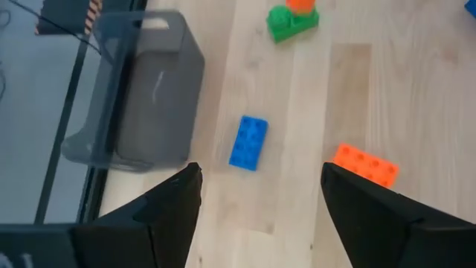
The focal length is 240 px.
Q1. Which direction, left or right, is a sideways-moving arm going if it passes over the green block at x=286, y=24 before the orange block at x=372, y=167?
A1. right

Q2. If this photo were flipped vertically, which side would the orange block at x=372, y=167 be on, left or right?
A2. right

